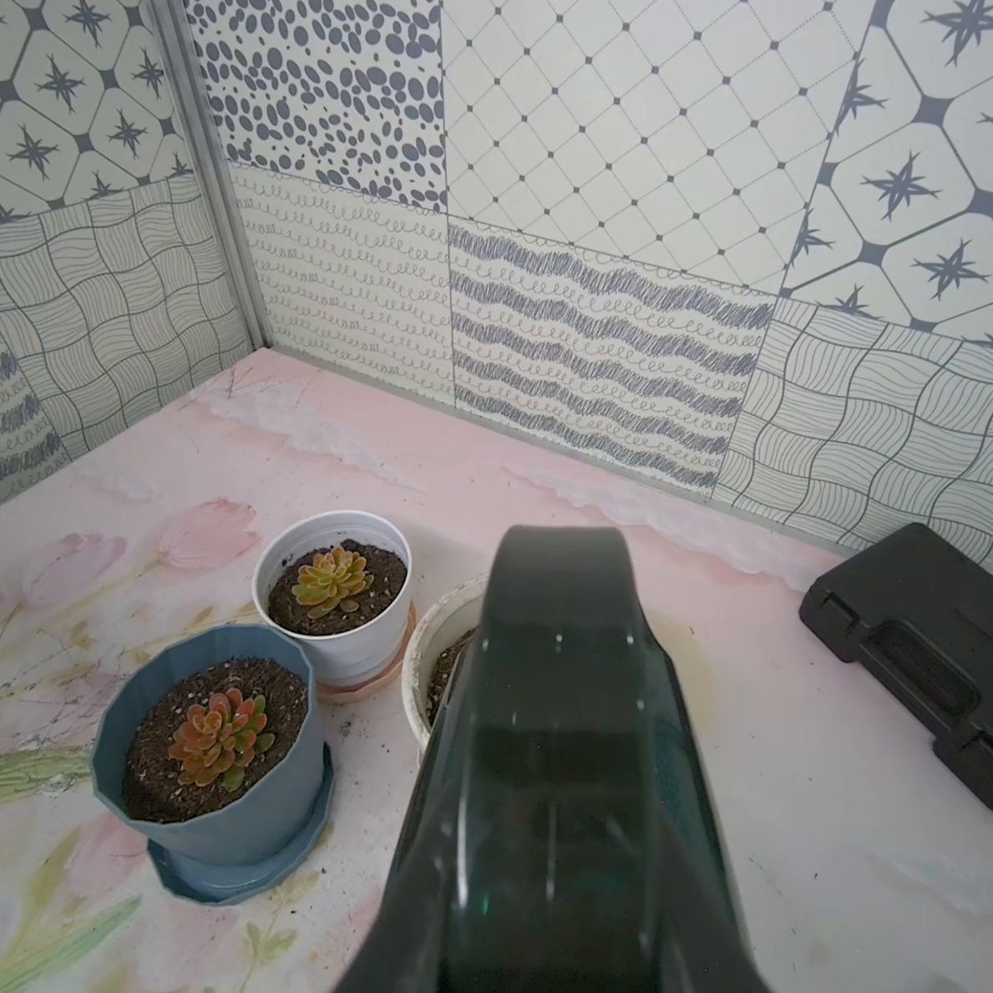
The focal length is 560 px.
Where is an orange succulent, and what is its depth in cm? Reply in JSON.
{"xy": [222, 737], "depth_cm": 38.7}
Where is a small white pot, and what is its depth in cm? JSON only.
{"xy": [356, 653], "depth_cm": 46.3}
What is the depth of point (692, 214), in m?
0.592
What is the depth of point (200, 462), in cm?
74.7
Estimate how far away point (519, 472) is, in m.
0.774
